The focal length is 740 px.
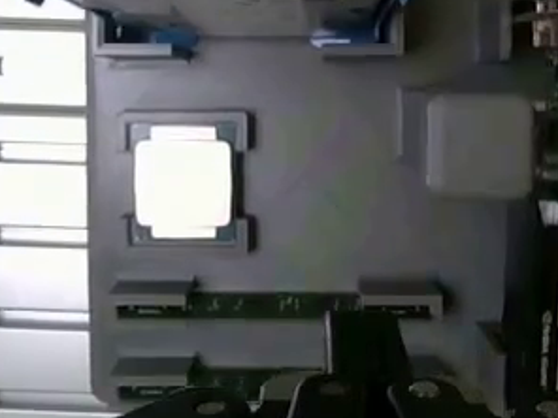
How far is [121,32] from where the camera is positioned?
0.999 feet

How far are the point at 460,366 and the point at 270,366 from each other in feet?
0.284

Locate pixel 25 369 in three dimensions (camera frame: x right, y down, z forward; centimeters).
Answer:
(-12.0, 7.6, 36.7)

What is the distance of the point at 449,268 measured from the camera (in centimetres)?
33.8

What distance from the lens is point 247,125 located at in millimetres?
333

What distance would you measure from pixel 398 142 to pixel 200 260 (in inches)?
4.12

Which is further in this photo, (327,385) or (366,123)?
(366,123)

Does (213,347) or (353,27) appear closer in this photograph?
(353,27)

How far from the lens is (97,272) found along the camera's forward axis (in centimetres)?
34.9

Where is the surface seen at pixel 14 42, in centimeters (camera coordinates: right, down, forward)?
(-12.4, -7.8, 34.4)

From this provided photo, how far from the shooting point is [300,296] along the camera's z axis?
1.119 ft

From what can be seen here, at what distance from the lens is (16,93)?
347 mm

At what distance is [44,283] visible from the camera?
360 mm

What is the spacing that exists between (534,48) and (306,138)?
10.6cm

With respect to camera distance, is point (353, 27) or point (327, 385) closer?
point (327, 385)

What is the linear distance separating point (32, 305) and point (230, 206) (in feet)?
0.367

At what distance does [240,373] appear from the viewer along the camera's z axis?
1.151 ft

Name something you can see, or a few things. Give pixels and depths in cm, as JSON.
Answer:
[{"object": "ram", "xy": [247, 307], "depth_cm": 34.3}, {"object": "grey holder", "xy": [325, 172], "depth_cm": 33.5}, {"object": "square processor", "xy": [183, 187], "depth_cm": 32.6}]
